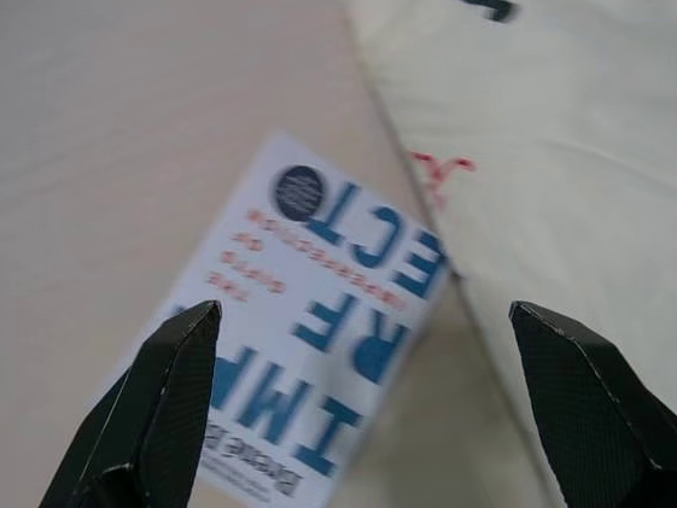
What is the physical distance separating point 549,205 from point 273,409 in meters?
0.185

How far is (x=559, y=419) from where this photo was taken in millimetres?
92

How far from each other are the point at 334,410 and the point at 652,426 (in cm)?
21.9

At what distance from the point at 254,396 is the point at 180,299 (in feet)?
0.229

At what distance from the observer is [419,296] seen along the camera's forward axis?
0.276 m

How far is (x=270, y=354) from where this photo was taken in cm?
27.7

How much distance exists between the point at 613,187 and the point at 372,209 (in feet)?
0.414

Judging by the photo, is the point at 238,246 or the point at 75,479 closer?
the point at 75,479

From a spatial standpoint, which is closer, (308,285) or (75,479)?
(75,479)

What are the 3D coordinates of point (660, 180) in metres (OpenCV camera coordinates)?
(0.164, -0.038, 0.254)

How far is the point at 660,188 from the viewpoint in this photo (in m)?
0.252

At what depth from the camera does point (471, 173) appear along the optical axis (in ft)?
0.919

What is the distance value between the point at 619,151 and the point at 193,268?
0.244m

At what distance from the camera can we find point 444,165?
0.289m

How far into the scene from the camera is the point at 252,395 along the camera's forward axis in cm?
27.5

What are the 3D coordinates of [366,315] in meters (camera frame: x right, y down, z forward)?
(0.015, 0.034, 0.277)

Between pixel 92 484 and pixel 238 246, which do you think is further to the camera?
pixel 238 246

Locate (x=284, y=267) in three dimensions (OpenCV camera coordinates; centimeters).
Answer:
(-3.2, 0.8, 28.5)

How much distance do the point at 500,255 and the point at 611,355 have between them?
0.178 m

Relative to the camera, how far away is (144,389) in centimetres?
7.4

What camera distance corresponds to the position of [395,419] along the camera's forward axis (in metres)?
0.282
